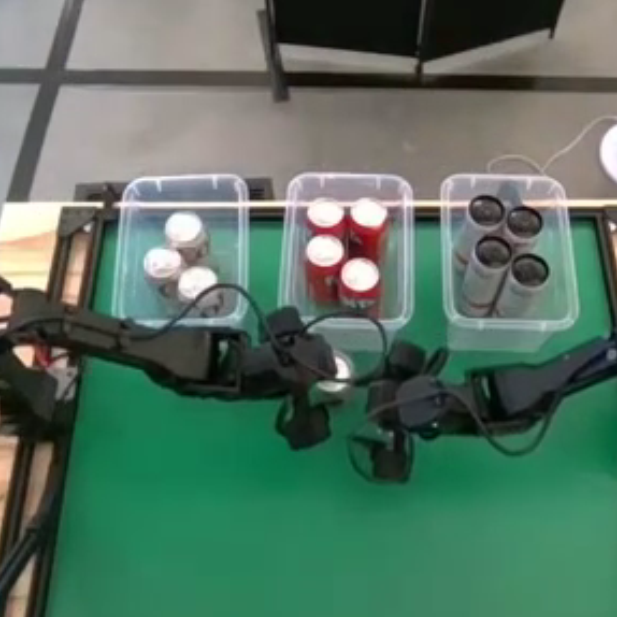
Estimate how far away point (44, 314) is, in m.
0.684
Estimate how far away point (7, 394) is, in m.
0.858
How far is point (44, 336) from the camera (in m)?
0.682
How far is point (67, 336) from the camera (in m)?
0.693
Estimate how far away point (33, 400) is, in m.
0.897
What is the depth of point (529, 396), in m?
0.779
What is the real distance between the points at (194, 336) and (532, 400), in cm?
39.0
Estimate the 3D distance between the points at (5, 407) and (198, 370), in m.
0.305
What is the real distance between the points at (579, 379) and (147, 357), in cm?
46.8
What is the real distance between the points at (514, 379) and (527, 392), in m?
0.023
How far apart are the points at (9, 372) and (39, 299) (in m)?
0.185
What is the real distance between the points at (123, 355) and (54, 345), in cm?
6.9
